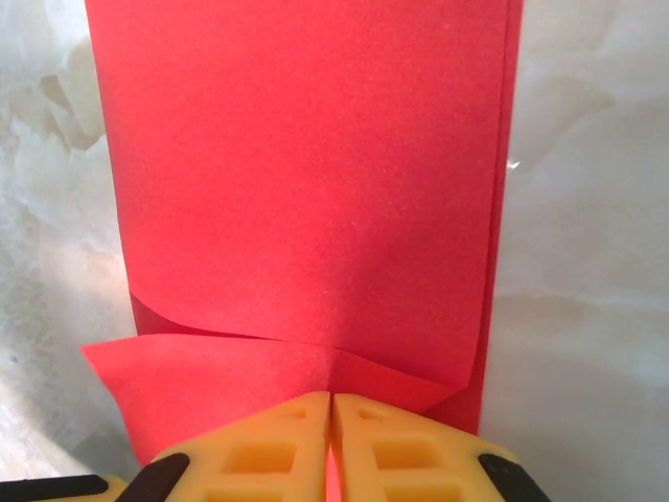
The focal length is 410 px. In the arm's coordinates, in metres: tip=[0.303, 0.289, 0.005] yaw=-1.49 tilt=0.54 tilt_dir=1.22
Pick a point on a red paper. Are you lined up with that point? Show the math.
Red paper: pixel (307, 149)
Where the gripper would land: (337, 410)
Error right in the picture: about -0.005 m
Error up in the picture: about 0.058 m
Picture right, in the arm's axes = (cos(yaw), sin(yaw)) = (cos(-1.49), sin(-1.49)) = (0.081, -0.997)
Picture up, in the arm's axes = (-sin(yaw), cos(yaw)) = (0.997, 0.081)
Move = error right * picture right + error up * picture up = -0.005 * (0.081, -0.997) + 0.058 * (0.997, 0.081) = (0.057, 0.010) m
Goal = tip + move = (0.303, 0.289) + (0.057, 0.010) = (0.360, 0.299) m
Length of the move = sqrt(0.057^2 + 0.010^2) = 0.058 m
Lined up (within 0.02 m)? 0.058 >= 0.02, so no
